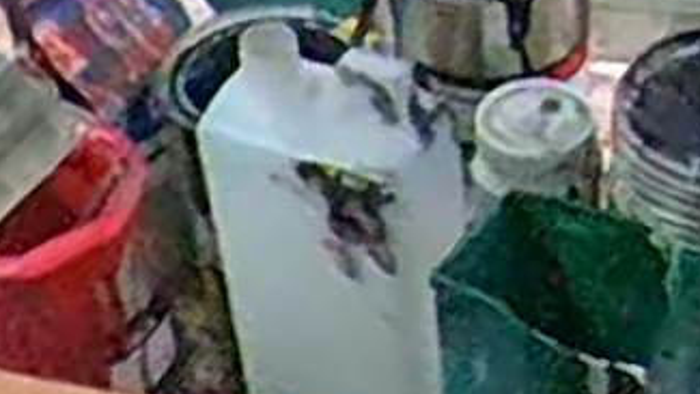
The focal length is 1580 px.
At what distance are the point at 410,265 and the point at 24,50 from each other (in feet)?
0.849

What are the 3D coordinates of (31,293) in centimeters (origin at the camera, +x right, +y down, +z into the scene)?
(-14.6, 4.5, 74.4)

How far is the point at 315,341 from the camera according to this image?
0.725 meters

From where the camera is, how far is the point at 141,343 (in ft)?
2.509

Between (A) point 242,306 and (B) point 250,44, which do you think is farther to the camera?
(A) point 242,306

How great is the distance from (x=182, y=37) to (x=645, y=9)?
188.0 centimetres

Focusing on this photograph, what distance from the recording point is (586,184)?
76.3cm

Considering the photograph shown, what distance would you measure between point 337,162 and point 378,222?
32 millimetres

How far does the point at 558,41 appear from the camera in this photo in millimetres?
863

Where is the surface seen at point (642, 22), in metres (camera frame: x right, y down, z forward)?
(0.486, -0.290, 2.594)

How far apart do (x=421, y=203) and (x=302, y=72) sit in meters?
0.073

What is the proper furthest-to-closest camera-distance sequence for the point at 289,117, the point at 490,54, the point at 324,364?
the point at 490,54, the point at 324,364, the point at 289,117

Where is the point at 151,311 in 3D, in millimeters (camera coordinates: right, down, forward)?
(-94, 54, 762)

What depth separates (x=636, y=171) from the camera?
73.4 centimetres

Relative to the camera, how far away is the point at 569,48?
2.819 feet

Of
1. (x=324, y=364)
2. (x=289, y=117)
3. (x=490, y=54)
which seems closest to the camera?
(x=289, y=117)

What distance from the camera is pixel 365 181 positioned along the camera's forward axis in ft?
2.047

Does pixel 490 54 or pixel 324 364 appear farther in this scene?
pixel 490 54

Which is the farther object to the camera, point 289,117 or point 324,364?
point 324,364

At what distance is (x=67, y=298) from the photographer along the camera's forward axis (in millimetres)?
747

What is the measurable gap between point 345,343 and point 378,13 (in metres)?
0.222

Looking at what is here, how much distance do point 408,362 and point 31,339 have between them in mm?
181

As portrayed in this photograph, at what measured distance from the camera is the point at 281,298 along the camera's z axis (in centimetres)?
71.5
